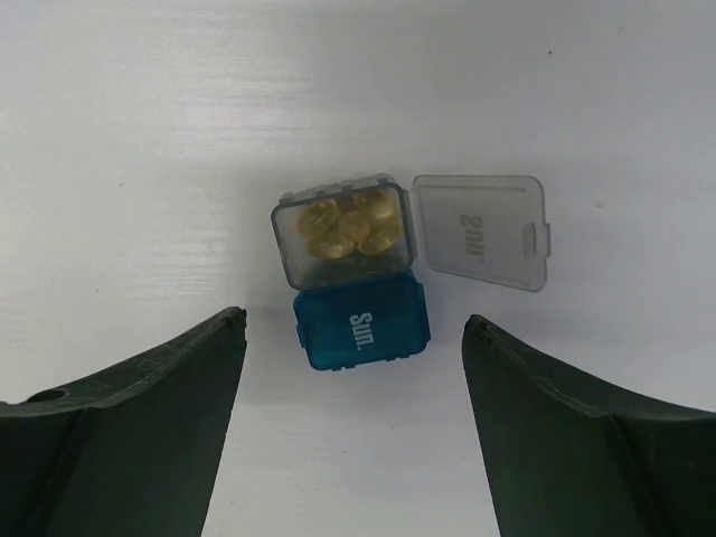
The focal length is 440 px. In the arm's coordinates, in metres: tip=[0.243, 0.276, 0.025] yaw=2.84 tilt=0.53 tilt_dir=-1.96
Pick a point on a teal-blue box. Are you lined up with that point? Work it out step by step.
Teal-blue box: at (360, 321)
Going straight down, the gripper lands at: (351, 320)
Error right in the image ≈ 0.003 m
Error up in the image ≈ 0.005 m
Image right, in the arm's axes = (cos(yaw), sin(yaw)) = (cos(2.84), sin(2.84)) = (-0.955, 0.297)
Image up, in the arm's axes = (-sin(yaw), cos(yaw)) = (-0.297, -0.955)
Move = error right · image right + error up · image up = 0.003 · (-0.955, 0.297) + 0.005 · (-0.297, -0.955) = (-0.004, -0.004) m
New position = tip + move = (0.243, 0.276) + (-0.004, -0.004) = (0.239, 0.272) m
Length of the move = √((-0.004)² + (-0.004)²) = 0.006 m
Lined up (within 0.02 m)? 0.006 < 0.02, so yes
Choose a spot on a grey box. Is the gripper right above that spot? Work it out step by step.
Grey box: at (286, 241)
Going straight down, the gripper lands at: (351, 320)
Error right in the image ≈ -0.021 m
Error up in the image ≈ 0.029 m
Image right, in the arm's axes = (cos(yaw), sin(yaw)) = (cos(2.84), sin(2.84)) = (-0.955, 0.297)
Image up, in the arm's axes = (-sin(yaw), cos(yaw)) = (-0.297, -0.955)
Move = error right · image right + error up · image up = -0.021 · (-0.955, 0.297) + 0.029 · (-0.297, -0.955) = (0.011, -0.034) m
New position = tip + move = (0.243, 0.276) + (0.011, -0.034) = (0.254, 0.242) m
Length of the move = √(0.011² + (-0.034)²) = 0.036 m
Lined up (within 0.02 m)? 0.036 ≥ 0.02, so no
